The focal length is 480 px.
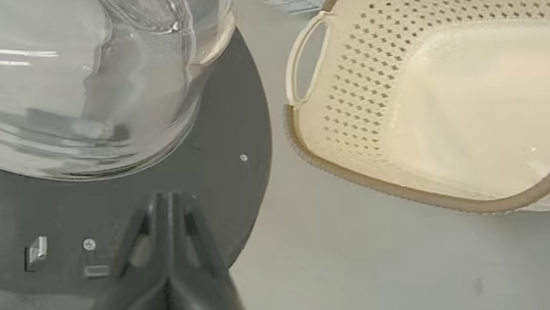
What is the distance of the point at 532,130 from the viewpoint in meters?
0.560

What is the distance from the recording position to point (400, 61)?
598mm

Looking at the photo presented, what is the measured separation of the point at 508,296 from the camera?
52.6cm

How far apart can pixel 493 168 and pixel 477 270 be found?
0.350 ft

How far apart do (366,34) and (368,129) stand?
10.0 centimetres

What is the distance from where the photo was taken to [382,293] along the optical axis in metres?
0.617

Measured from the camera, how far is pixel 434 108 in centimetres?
62.9

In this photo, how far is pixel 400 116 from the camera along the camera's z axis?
608mm

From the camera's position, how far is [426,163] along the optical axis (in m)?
0.614

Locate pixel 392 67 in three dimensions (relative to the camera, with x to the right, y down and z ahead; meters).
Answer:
(0.123, -0.096, 0.596)

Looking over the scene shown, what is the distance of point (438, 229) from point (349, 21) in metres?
0.250

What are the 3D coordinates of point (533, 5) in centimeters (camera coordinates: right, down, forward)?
(24.0, -14.1, 54.8)

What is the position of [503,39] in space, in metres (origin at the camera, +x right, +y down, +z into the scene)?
(0.236, -0.121, 0.603)

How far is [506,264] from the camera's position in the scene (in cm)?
53.9

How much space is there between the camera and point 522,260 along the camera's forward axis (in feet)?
1.743
